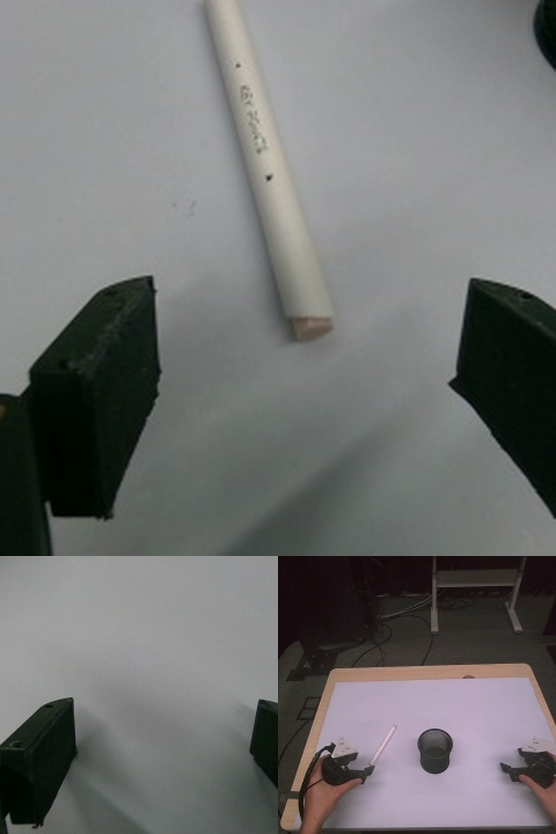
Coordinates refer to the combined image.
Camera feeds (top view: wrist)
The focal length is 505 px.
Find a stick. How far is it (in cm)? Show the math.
Location: (267, 163)
Endpoints: (247, 173), (286, 162)
Size in pixels = √((286 - 247)² + (173 - 162)²) = 41 px
Actual size ≈ 1.2 cm
Depth = focal length × actual size / size in pixels = 505 × 1.2 / 41 = 14.8 cm
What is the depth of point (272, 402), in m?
0.134
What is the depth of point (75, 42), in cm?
19.2
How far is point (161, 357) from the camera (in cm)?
13.8
